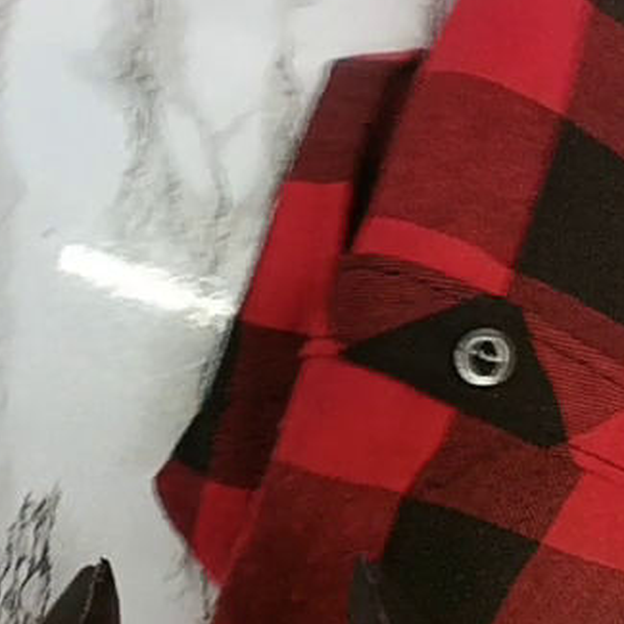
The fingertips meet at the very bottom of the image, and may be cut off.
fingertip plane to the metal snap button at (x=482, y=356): 41 mm
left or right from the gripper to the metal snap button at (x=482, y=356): Right
